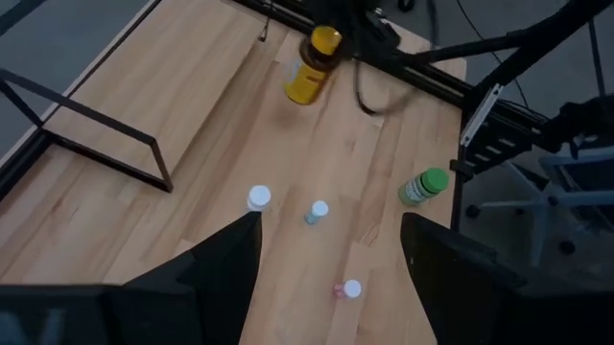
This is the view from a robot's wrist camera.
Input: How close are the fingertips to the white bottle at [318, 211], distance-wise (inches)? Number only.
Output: 16
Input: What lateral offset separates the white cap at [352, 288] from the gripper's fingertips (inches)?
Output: right 2
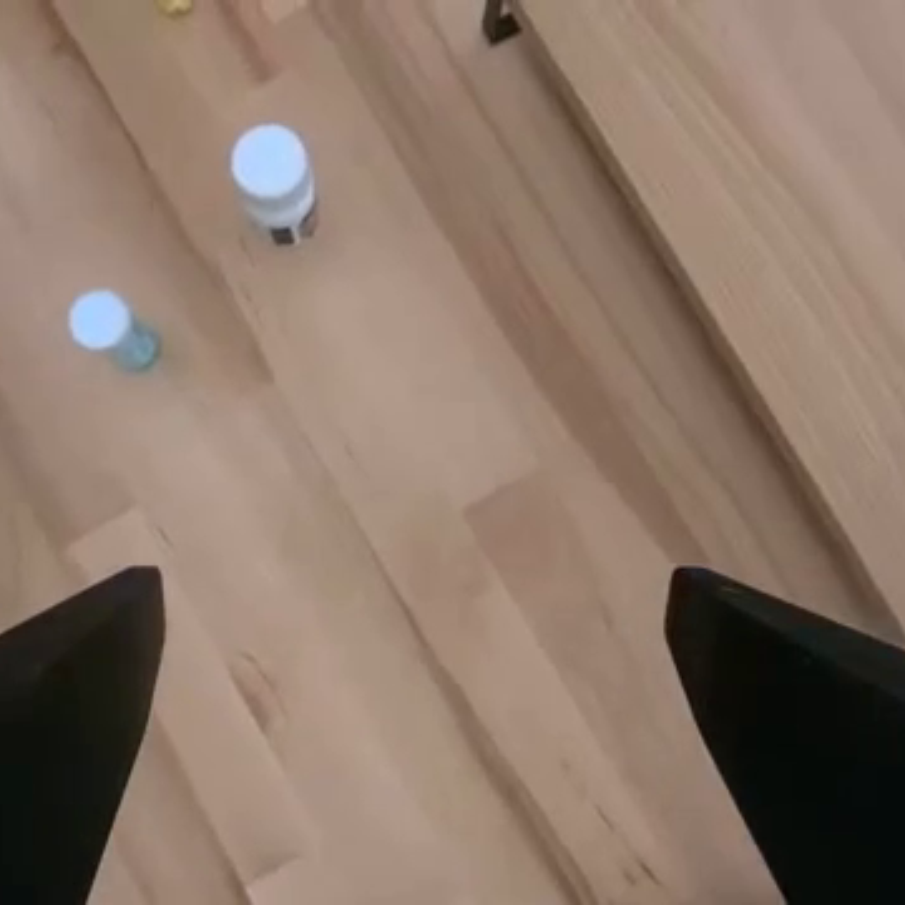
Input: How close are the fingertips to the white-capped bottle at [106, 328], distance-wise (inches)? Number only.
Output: 11
